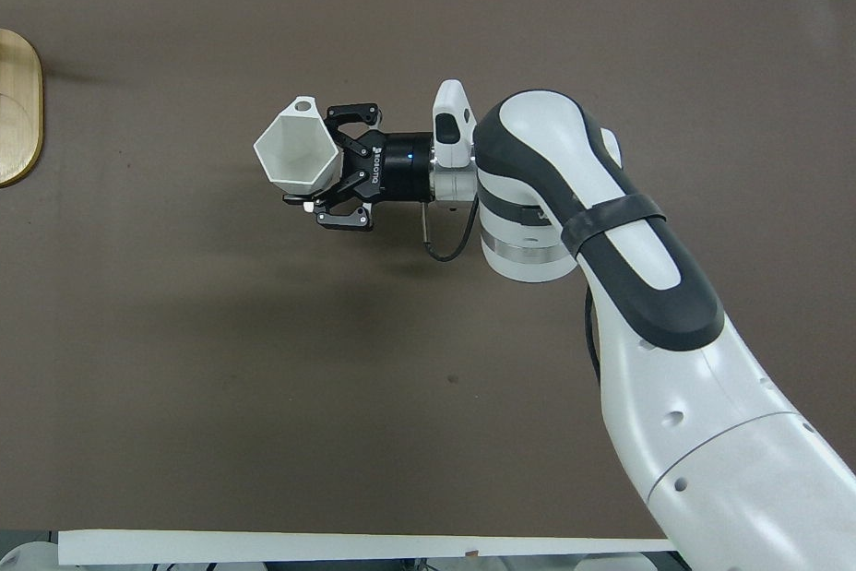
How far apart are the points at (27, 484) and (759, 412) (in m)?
0.820
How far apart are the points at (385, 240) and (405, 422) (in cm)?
24.3
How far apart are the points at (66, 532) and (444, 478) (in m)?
0.496
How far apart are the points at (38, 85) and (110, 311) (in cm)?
32.5
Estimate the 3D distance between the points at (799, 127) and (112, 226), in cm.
95.9
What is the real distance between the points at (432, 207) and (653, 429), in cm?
49.8
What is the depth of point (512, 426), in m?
0.837
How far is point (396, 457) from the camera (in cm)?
83.2
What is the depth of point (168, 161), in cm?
86.3
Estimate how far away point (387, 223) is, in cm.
86.1
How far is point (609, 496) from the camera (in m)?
0.823
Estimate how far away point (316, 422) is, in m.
0.836
